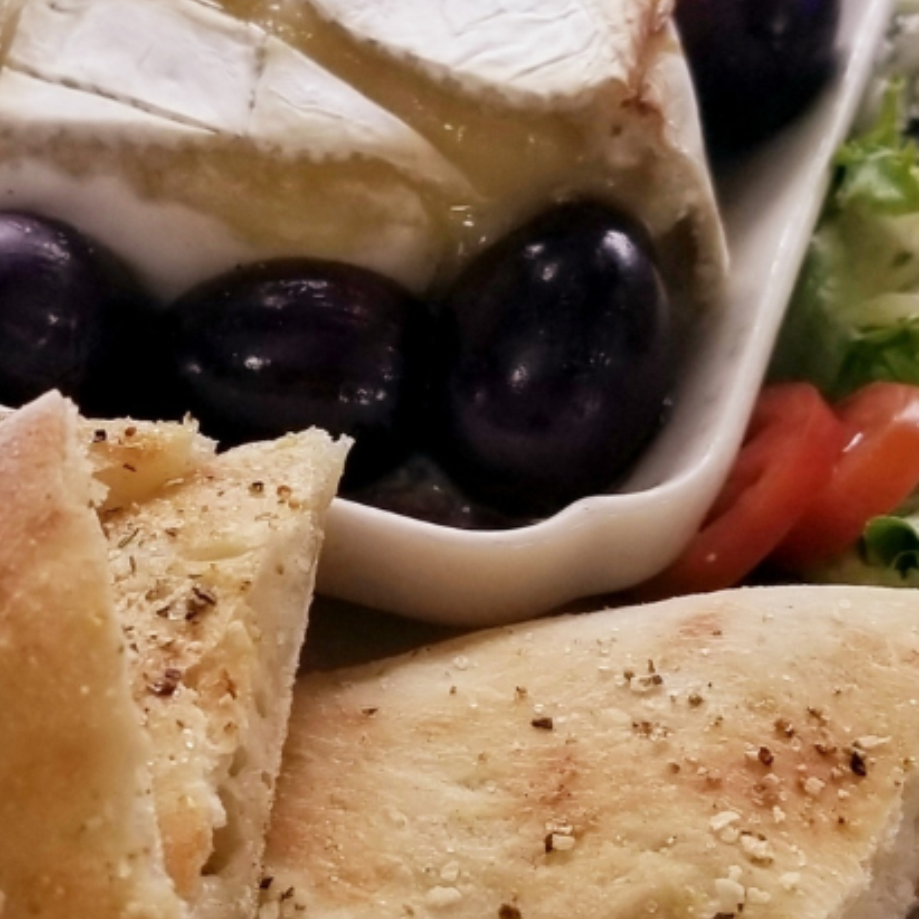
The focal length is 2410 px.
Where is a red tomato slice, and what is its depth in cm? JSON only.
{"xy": [759, 490], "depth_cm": 19.4}
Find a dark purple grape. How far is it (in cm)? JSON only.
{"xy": [555, 361], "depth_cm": 18.8}
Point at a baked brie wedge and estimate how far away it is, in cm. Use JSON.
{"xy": [256, 34], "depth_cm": 20.3}
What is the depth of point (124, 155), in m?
0.198
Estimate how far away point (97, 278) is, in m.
0.197
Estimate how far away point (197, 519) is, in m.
0.172
